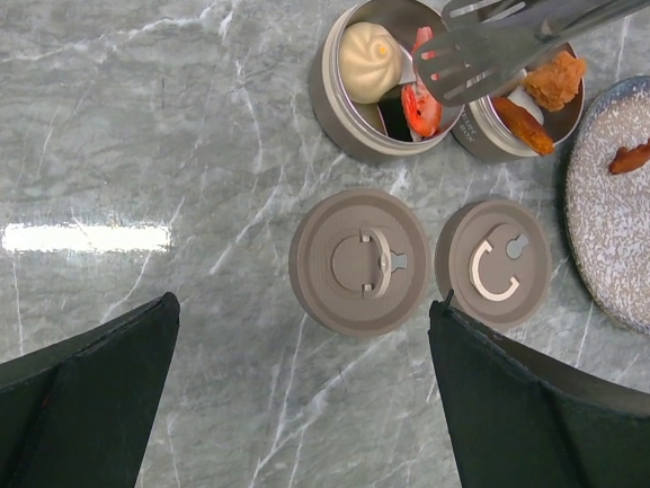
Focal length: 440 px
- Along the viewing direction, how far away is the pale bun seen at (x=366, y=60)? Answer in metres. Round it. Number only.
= 0.32
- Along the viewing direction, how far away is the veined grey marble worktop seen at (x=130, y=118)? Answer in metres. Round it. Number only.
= 0.30
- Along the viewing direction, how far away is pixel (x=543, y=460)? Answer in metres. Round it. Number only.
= 0.07
